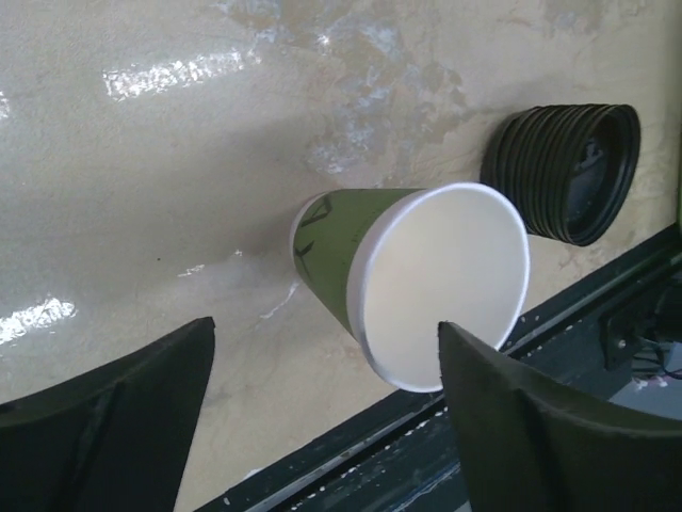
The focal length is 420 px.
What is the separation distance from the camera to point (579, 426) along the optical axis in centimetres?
6.1

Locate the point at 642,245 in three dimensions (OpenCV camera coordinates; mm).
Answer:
(313, -14, 437)

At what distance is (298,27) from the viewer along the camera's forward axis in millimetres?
221

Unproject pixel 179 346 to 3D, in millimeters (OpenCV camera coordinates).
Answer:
(-48, 24, 117)

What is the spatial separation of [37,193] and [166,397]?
0.137 meters

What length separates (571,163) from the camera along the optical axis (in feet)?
0.801

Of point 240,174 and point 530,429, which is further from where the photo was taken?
point 240,174

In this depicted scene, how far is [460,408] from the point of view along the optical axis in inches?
4.68

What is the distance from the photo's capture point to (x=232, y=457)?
264 millimetres

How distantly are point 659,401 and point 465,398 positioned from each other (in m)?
0.565

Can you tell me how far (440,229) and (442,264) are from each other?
0.063 ft

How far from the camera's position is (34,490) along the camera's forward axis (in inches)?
2.47

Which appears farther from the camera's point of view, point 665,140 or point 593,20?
point 665,140

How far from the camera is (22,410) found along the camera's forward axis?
2.81 inches

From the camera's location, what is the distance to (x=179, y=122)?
20.5 cm

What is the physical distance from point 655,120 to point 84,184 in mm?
476

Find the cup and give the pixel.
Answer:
(425, 280)

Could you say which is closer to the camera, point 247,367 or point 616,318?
point 247,367
